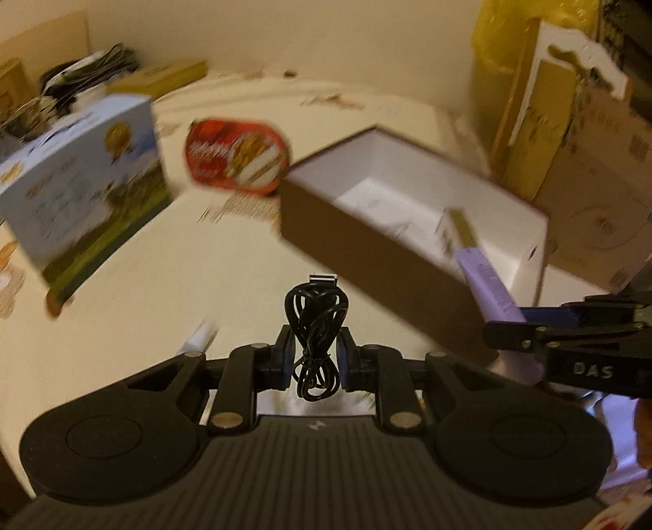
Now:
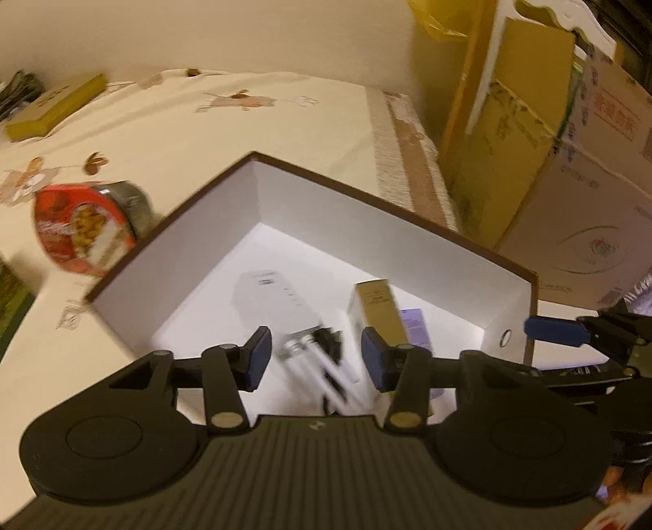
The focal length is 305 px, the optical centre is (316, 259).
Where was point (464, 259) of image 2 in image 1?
[505, 201]
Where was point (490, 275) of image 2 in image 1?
[521, 213]
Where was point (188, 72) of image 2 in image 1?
[286, 74]
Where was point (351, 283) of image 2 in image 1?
[430, 220]
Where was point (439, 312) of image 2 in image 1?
[488, 246]
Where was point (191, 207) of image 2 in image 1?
[341, 146]
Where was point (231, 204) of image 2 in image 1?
[358, 155]
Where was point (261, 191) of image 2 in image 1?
[374, 154]
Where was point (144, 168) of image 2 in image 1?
hidden
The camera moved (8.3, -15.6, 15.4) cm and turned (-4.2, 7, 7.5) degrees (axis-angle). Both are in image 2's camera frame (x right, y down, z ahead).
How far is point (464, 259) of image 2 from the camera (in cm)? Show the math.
Same point in image 1: (505, 201)
Lens distortion: too large to triangulate
Depth by eye ≈ 27.7 cm
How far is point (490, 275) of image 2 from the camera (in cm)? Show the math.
Same point in image 1: (521, 213)
Lens distortion: too large to triangulate
Depth by eye ≈ 27.0 cm
